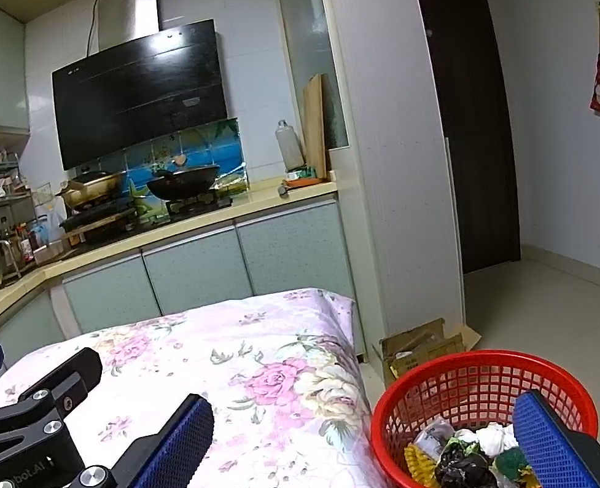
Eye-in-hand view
> The point at (495, 329) or the crumpled trash at (465, 462): which one is farther away from the camera?
point at (495, 329)
> The point at (370, 151) and the point at (349, 265): which of them is farther from the lens?
point at (349, 265)
> Which of the point at (530, 177) and the point at (577, 15) is at the greater distance from the camera?
point at (530, 177)
> distance from camera to the point at (258, 112) (m)?
1.82
> Estimate the distance between the camera and the point at (146, 144). (in m)
1.74
> What's the length of the vector from the point at (370, 151) to the crumpled trash at (465, 462) (m)?
0.97
> If you measured straight from the point at (495, 329) to the point at (577, 15) with a ruler, what would you get (m)?
1.74
> How far would I have to move to get from the point at (258, 112) to the point at (530, 177) in a straight line (m)?
1.69
